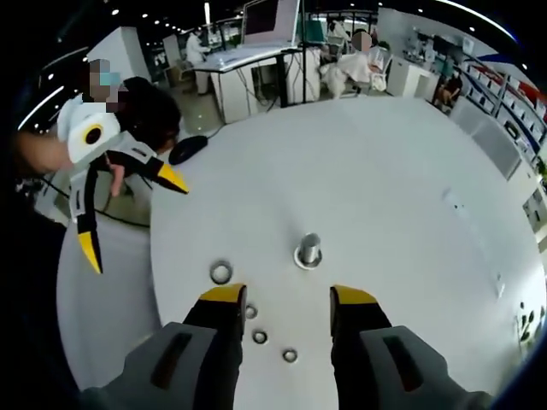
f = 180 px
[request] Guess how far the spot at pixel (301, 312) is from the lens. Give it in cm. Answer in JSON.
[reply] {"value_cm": 19.8}
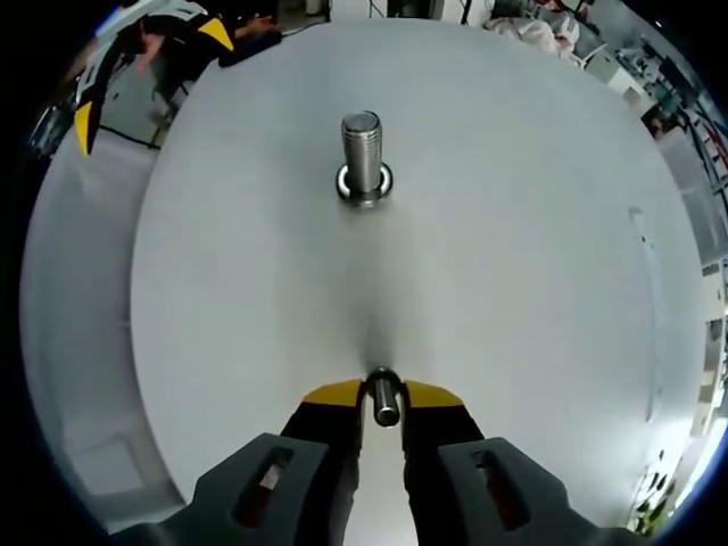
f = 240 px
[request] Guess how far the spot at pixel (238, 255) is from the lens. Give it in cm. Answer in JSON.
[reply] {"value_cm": 15.1}
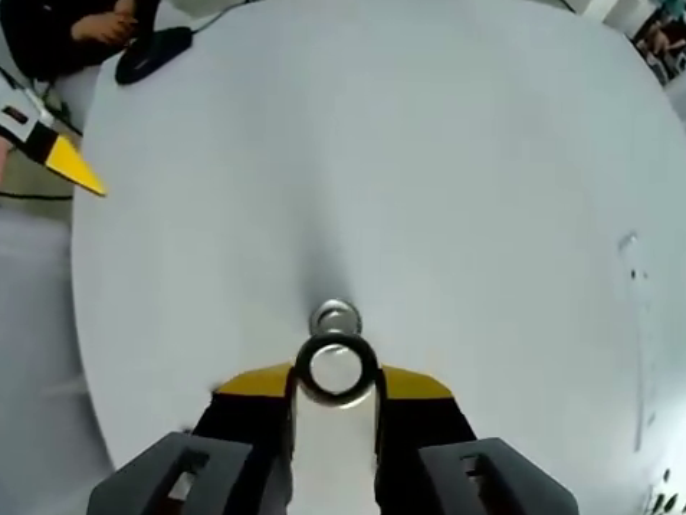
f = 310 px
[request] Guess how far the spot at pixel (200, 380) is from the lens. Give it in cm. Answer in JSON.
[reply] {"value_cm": 20.4}
